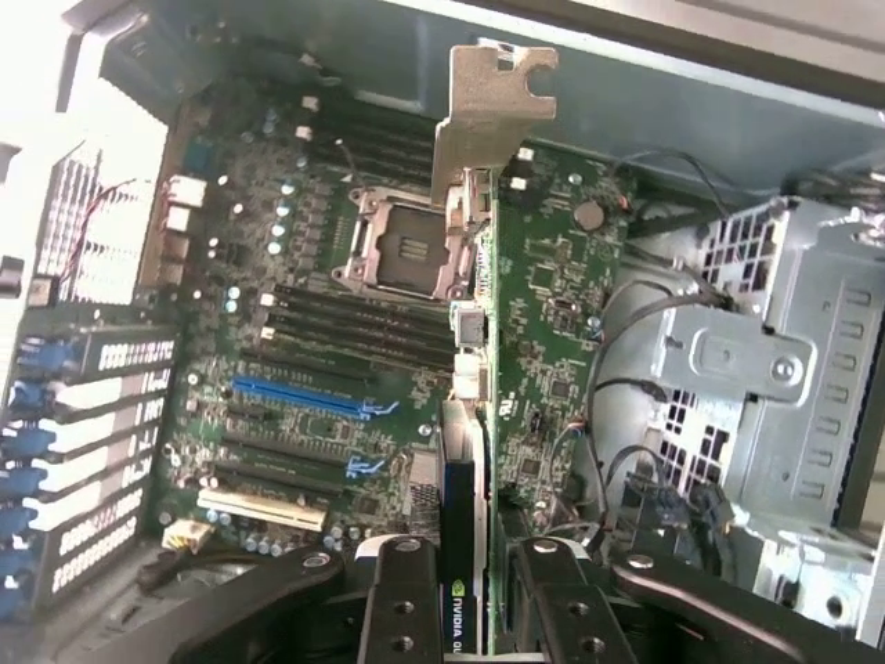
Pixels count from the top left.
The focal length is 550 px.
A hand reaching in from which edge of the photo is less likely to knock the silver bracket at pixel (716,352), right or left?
left

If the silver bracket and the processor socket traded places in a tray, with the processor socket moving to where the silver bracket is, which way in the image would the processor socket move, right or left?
right

